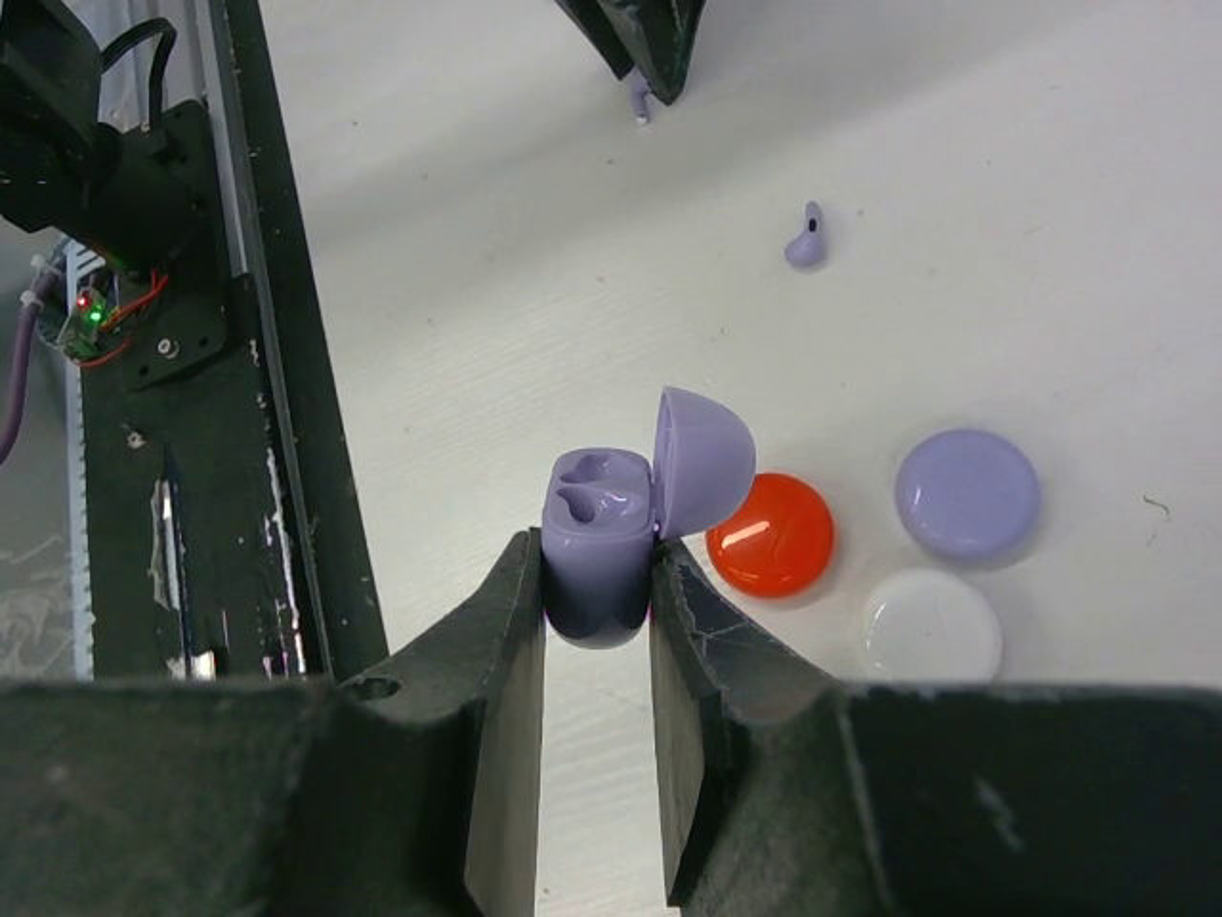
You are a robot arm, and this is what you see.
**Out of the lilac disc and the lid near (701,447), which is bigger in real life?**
lilac disc

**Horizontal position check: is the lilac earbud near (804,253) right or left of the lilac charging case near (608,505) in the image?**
right

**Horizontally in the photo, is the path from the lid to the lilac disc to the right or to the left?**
right

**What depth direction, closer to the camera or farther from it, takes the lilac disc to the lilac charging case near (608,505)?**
closer

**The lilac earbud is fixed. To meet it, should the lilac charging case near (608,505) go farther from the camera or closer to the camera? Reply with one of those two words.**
farther

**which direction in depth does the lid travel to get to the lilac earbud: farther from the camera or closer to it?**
farther

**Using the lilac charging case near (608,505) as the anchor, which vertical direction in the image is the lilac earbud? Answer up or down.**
up

